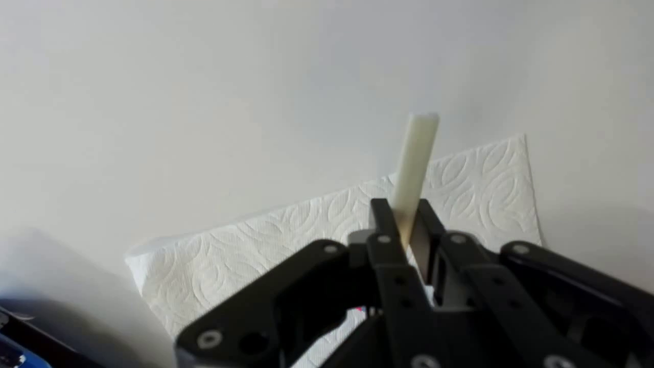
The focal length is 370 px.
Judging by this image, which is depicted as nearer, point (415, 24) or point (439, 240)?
point (439, 240)

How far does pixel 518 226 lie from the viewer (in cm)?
25.7

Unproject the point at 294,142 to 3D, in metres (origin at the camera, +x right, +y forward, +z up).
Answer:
(-0.022, 0.233, 0.026)

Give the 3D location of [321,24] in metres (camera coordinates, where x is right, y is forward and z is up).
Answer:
(-0.005, 0.209, 0.090)

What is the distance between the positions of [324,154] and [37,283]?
226 millimetres

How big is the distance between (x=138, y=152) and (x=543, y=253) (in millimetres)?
224

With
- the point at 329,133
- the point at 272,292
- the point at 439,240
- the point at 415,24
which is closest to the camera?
the point at 272,292

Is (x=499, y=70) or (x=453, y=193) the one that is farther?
(x=453, y=193)

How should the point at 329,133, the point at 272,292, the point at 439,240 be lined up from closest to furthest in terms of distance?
the point at 272,292 → the point at 439,240 → the point at 329,133

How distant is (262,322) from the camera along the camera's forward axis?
0.089 m

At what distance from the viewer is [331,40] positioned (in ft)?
0.695

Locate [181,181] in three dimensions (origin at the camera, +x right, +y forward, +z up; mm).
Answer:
(-96, 241, 2)

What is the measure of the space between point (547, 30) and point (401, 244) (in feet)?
0.555

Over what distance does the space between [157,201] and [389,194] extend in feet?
0.500

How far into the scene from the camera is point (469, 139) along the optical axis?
23.4 cm

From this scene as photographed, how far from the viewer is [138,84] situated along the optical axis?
0.719ft

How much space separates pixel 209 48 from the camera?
0.212 meters

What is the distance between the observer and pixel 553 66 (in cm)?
21.9

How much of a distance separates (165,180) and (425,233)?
0.571ft

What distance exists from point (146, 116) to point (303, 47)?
10.3 centimetres

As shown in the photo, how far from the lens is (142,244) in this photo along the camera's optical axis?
25.7cm

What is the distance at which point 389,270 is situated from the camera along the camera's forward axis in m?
0.102
